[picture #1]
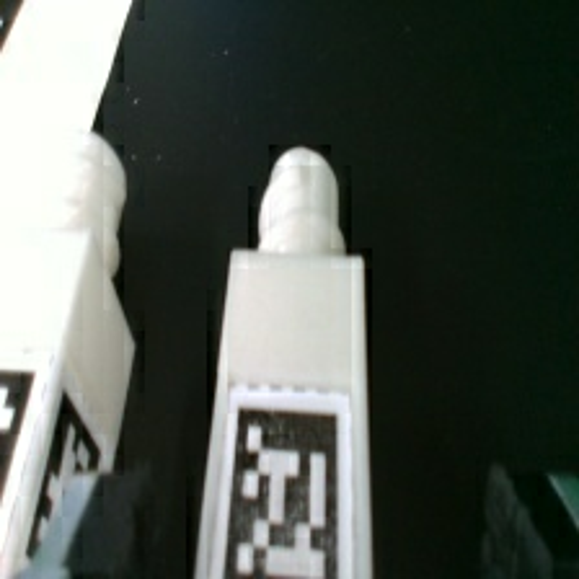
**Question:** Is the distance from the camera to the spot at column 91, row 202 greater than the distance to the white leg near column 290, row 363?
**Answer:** yes

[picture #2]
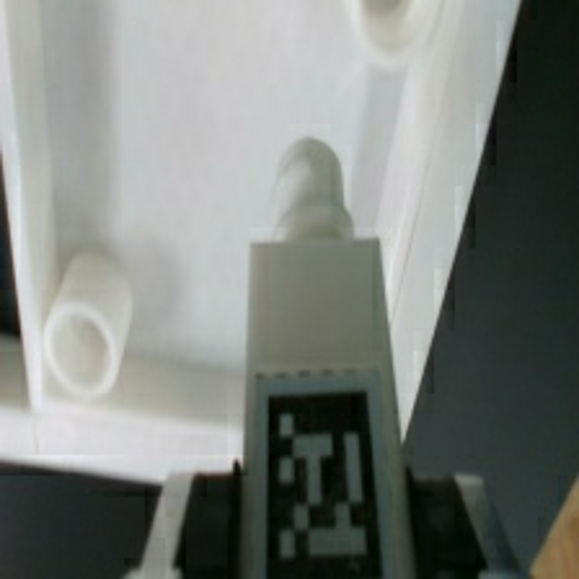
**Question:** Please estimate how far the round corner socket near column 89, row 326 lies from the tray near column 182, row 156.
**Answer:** about 6.8 cm

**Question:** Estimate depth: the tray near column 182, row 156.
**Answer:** about 19.0 cm

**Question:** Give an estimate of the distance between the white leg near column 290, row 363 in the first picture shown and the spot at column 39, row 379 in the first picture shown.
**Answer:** about 5.2 cm

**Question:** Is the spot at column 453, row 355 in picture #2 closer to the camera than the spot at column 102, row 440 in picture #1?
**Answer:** no

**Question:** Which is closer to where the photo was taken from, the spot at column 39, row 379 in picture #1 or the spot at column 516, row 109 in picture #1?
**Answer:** the spot at column 39, row 379 in picture #1

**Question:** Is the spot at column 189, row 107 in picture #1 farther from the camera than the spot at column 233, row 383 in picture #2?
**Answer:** no

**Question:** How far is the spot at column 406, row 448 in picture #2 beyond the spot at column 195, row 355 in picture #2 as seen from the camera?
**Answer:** about 4.2 cm

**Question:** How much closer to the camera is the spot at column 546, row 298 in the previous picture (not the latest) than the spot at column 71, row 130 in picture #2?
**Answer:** 6.0 cm

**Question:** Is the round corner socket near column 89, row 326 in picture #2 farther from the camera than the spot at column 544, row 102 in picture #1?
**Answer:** yes

